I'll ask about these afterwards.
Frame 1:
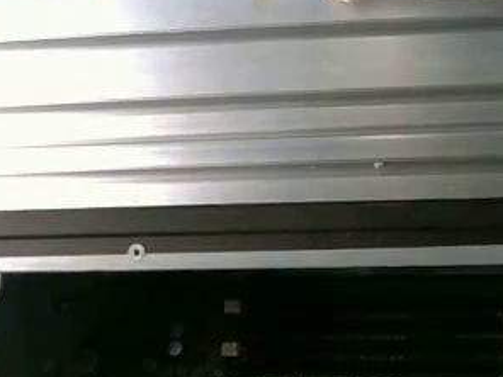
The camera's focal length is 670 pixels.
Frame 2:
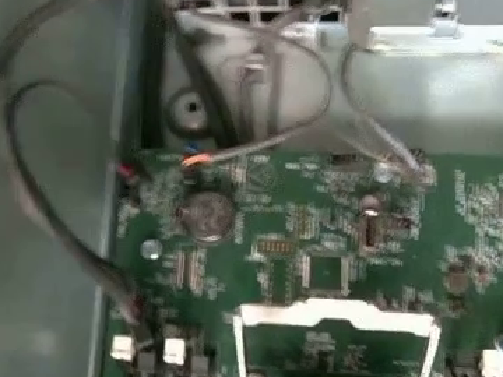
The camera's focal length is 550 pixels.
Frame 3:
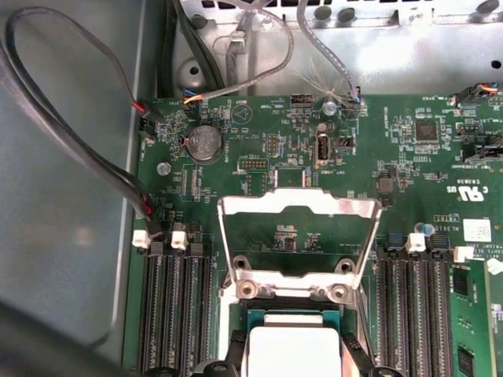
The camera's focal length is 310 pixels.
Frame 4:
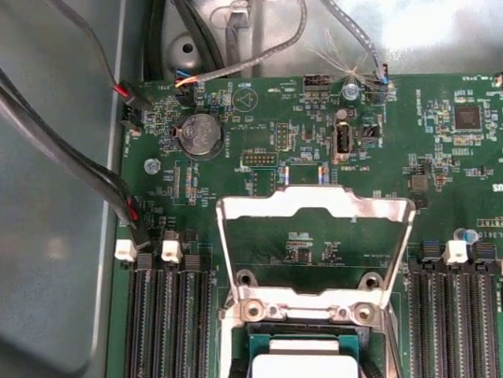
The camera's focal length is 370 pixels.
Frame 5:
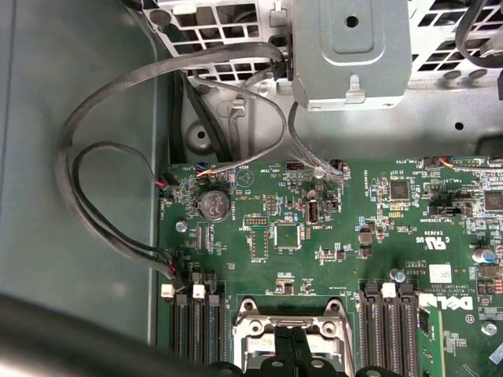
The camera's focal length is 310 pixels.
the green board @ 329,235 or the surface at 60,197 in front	The surface at 60,197.
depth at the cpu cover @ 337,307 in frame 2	6.4 in.
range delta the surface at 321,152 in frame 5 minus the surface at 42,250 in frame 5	4.4 in.
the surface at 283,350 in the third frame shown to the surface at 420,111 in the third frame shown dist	5.7 in.
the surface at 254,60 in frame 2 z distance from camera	10.1 in.
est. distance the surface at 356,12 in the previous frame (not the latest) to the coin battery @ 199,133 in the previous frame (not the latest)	4.3 in.
